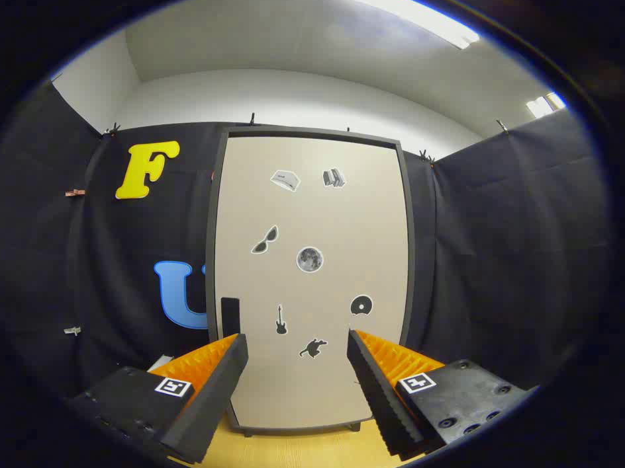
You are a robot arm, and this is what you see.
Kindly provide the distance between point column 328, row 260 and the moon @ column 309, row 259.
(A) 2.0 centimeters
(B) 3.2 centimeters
B

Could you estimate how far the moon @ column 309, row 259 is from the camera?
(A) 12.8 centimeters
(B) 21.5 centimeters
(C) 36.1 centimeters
C

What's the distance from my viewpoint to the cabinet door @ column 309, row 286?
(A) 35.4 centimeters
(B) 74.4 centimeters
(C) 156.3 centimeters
A

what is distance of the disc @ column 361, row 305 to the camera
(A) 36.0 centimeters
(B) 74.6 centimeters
A

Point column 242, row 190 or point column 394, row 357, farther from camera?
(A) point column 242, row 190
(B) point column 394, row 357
A

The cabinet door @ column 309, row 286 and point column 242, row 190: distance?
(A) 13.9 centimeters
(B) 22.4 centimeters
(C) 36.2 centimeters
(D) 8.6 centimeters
B

